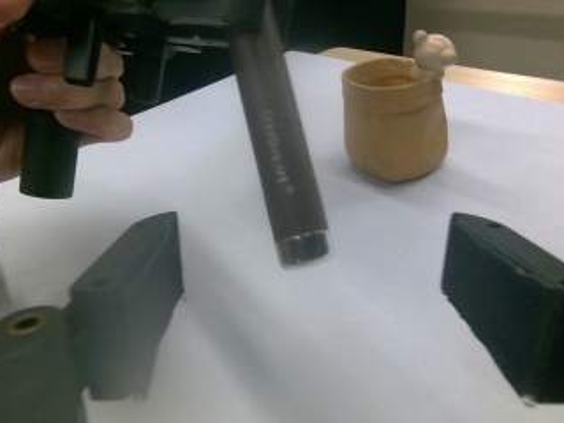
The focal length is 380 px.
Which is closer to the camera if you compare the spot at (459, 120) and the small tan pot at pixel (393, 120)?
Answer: small tan pot at pixel (393, 120)
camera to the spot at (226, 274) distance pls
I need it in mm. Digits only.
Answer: 266
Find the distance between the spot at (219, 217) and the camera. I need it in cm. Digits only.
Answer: 32.0
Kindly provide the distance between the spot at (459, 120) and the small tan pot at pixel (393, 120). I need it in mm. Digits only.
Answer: 129
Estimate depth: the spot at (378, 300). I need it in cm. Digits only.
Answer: 22.6
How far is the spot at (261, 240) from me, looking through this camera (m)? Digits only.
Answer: 0.287
